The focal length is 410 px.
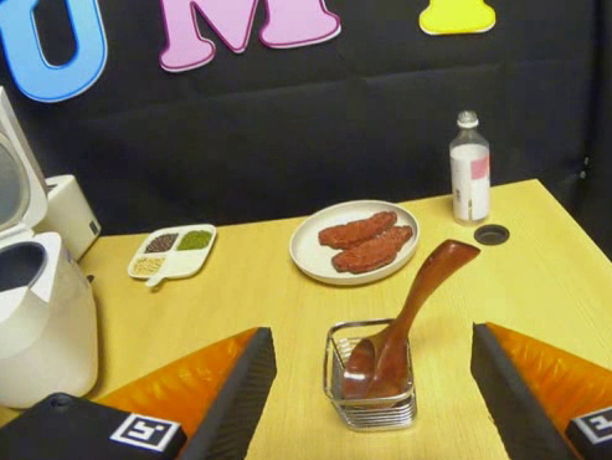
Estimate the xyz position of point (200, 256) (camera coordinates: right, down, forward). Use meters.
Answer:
(-0.177, 0.055, 0.653)

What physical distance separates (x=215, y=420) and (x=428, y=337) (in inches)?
14.56

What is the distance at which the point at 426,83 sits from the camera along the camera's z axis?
2.210ft

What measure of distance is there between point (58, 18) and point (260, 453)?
0.901m

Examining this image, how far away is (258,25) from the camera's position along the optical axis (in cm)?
62.5

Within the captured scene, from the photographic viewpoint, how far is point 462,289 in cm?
46.7

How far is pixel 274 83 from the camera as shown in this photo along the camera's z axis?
2.267 feet

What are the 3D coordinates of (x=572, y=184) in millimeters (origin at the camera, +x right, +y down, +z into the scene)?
(639, -99, 798)

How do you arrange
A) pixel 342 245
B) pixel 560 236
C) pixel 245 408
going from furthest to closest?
1. pixel 342 245
2. pixel 560 236
3. pixel 245 408

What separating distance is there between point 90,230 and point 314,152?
1.728 feet

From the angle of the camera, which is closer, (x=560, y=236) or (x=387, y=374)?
(x=387, y=374)

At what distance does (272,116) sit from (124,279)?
443 millimetres

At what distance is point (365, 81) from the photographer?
67.9cm

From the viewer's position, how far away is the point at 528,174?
0.784 metres

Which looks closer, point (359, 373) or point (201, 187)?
point (359, 373)

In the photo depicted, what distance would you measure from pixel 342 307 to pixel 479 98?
1.738ft

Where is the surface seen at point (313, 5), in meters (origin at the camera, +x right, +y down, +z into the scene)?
(0.000, -0.442, 0.597)

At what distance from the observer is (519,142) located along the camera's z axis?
0.737m

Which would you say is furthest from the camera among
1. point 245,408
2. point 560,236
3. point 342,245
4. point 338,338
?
point 342,245

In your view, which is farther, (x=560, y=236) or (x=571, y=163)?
(x=571, y=163)

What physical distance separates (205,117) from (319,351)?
0.540m

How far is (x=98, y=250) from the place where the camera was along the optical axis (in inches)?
30.24

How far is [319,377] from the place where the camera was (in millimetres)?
412
